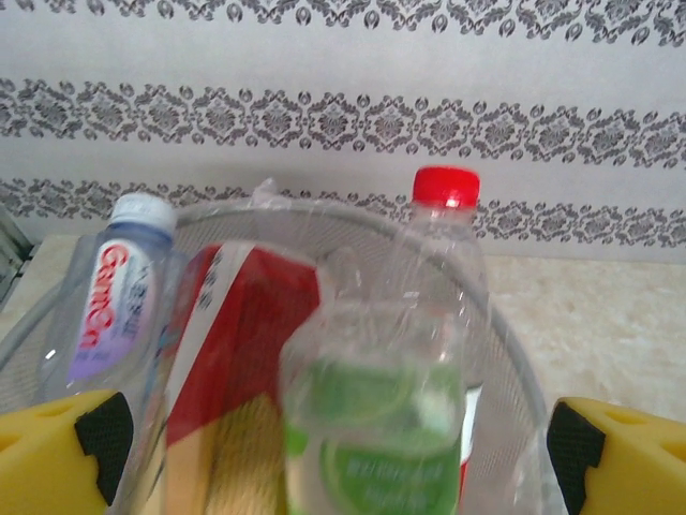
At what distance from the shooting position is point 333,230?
0.901 feet

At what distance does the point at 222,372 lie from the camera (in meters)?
0.16

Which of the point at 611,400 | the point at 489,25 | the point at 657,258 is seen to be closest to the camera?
the point at 489,25

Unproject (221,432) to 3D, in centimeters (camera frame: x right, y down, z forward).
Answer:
(-4.1, 6.2, 15.1)

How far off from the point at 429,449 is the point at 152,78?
1.403 feet

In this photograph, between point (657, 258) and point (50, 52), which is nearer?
point (50, 52)

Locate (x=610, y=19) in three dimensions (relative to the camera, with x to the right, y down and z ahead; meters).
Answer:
(0.237, -0.208, 0.361)

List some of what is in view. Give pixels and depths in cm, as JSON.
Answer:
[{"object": "blurred green-labelled bottle", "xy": [375, 430], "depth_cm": 12.0}, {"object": "red-capped bottle", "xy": [447, 215], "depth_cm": 21.2}]

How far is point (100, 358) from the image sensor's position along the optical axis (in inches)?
7.03

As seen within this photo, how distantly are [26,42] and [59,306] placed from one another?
1.086ft

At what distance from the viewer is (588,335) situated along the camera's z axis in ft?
1.75

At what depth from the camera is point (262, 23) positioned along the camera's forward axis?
0.37m

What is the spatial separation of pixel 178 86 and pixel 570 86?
0.39 m

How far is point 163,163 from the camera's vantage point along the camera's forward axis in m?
0.49

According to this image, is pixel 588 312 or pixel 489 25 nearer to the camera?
pixel 489 25

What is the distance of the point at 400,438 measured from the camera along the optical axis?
0.12 metres

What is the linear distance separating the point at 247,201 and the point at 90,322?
11.6cm

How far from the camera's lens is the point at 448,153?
1.562 feet
